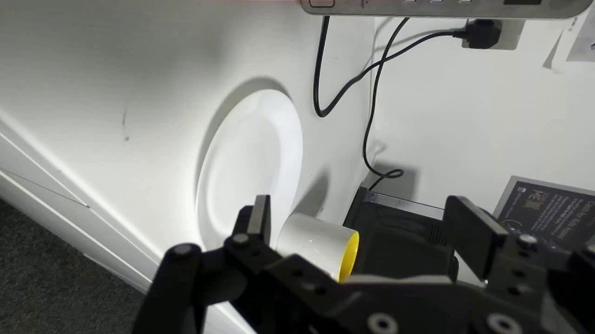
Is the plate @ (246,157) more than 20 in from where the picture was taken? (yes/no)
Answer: no
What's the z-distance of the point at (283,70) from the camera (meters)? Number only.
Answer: 0.357
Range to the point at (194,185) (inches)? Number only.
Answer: 10.7
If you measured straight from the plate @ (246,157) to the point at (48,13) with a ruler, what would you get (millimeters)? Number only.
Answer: 199
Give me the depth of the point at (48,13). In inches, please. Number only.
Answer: 6.1
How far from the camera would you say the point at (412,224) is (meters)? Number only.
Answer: 0.713
